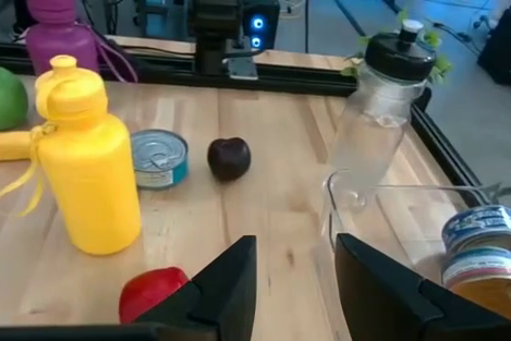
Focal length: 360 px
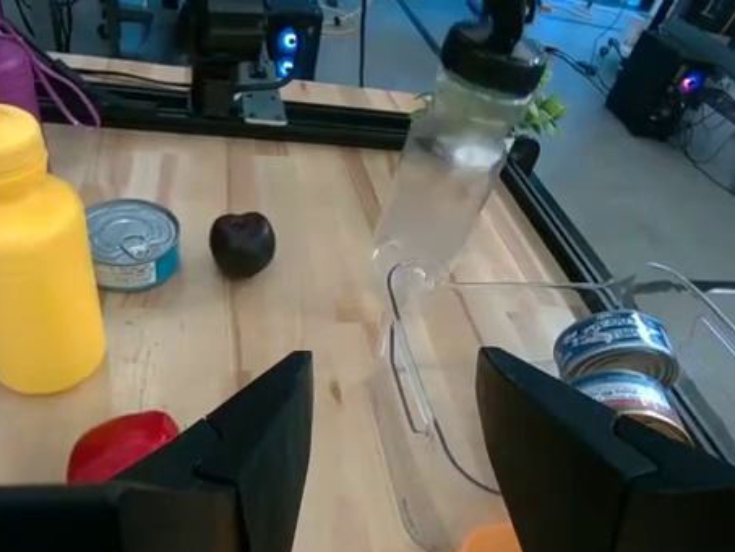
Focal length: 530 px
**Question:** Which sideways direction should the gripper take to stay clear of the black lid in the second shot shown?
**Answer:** left

